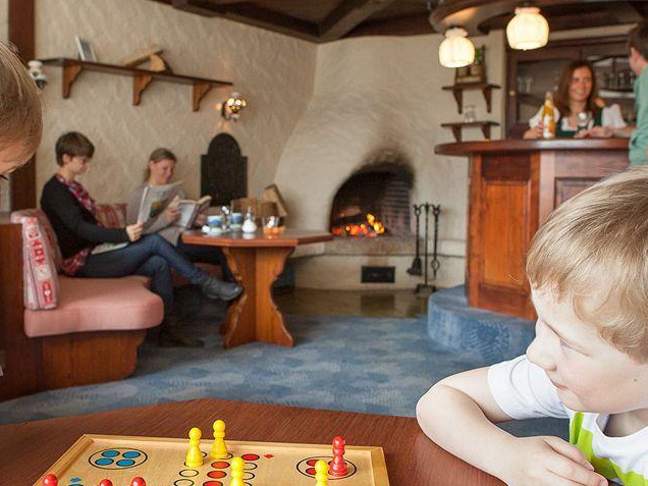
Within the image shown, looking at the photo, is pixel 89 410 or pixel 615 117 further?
pixel 615 117

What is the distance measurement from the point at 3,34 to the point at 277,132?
301cm

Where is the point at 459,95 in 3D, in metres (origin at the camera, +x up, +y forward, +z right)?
(1.48, 7.40, 1.35)

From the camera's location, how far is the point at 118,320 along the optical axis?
3.52 m

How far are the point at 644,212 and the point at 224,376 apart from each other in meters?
3.17

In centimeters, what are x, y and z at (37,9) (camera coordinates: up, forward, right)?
(163, 507, -201)

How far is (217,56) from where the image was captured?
653 centimetres

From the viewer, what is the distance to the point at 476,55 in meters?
7.23

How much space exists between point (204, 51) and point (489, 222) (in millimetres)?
3237

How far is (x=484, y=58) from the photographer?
24.0 ft

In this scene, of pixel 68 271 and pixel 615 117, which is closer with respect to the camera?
pixel 68 271

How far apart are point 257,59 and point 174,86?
1.09 m

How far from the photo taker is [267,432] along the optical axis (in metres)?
0.92

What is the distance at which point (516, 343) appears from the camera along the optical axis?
3.97 meters

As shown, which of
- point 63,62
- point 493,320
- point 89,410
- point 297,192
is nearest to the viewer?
point 89,410

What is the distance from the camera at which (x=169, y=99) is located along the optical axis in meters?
6.10

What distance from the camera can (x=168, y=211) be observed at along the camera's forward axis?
4613mm

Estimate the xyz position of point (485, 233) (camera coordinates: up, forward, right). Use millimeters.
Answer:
(55, 4465, 971)

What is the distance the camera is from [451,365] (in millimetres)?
4045

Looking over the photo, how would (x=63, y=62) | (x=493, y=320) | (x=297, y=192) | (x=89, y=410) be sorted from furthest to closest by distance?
(x=297, y=192) → (x=63, y=62) → (x=493, y=320) → (x=89, y=410)

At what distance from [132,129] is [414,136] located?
299cm

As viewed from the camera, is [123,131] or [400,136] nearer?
[123,131]

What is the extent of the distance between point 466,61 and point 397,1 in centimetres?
192
